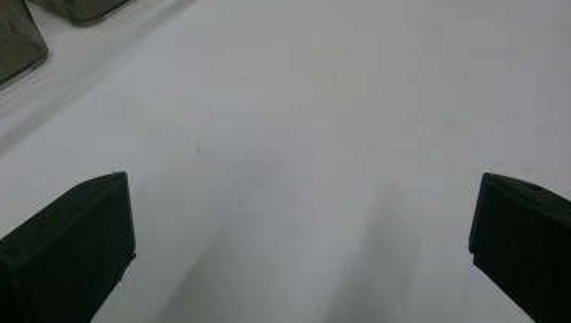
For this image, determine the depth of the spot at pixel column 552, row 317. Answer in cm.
6.9 centimetres
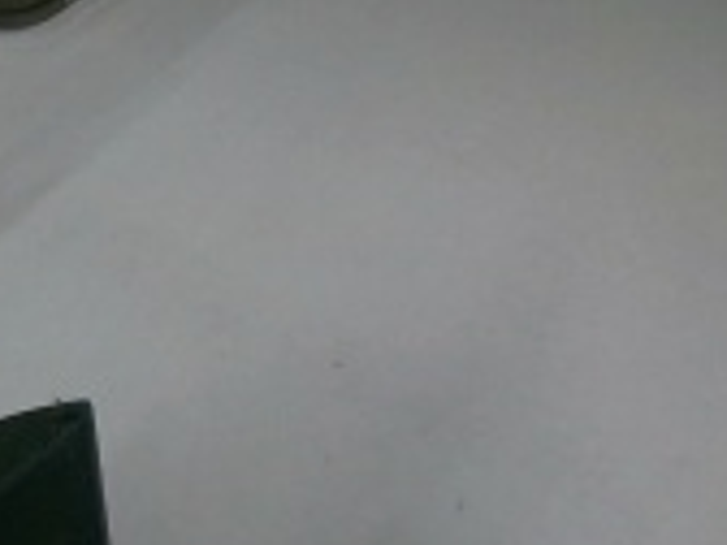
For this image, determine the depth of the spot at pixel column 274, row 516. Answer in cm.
13.4 centimetres
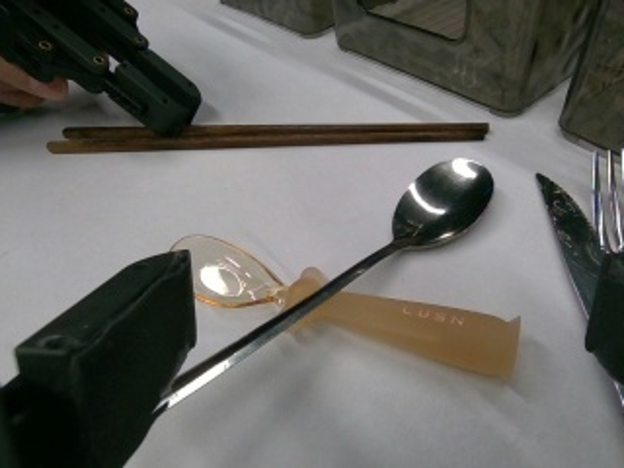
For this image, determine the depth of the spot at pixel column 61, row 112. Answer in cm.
30.4 centimetres
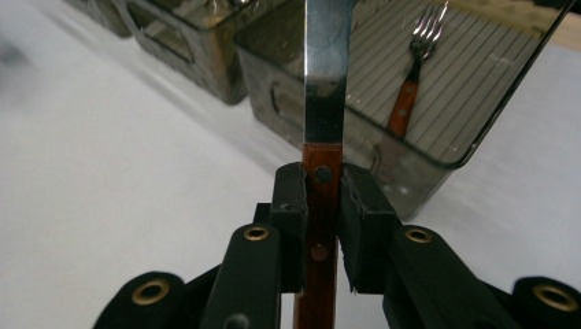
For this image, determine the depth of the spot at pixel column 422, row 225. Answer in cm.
19.6 centimetres
